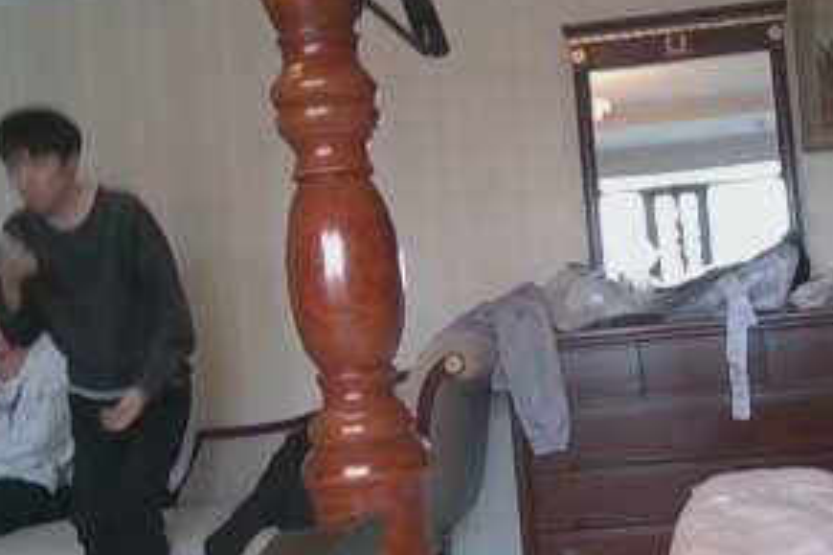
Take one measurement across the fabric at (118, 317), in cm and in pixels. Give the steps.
Real size ≈ 50.3 cm
Opposite edges: (81, 221), (149, 395)
Size in pixels = √((149 − 81)² + (395 − 221)²) = 187 px
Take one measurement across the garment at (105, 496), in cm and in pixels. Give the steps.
Real size ≈ 24.1 cm
Opposite edges: (72, 497), (167, 495)
Size in pixels = √((167 − 72)² + (497 − 495)²) = 95 px
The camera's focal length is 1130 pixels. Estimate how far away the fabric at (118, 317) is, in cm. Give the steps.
Depth = focal length × real size / size in pixels = 1130 × 50.3 / 187 = 304.0 cm
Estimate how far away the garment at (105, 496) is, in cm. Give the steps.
Depth = focal length × real size / size in pixels = 1130 × 24.1 / 95 = 286.7 cm
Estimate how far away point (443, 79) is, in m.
3.921
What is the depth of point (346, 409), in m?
0.772
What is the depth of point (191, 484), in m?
3.882
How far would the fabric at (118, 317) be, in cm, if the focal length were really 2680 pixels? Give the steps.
Depth = focal length × real size / size in pixels = 2680 × 50.3 / 187 = 720.9 cm
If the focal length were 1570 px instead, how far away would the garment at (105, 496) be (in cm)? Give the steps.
Depth = focal length × real size / size in pixels = 1570 × 24.1 / 95 = 398.3 cm
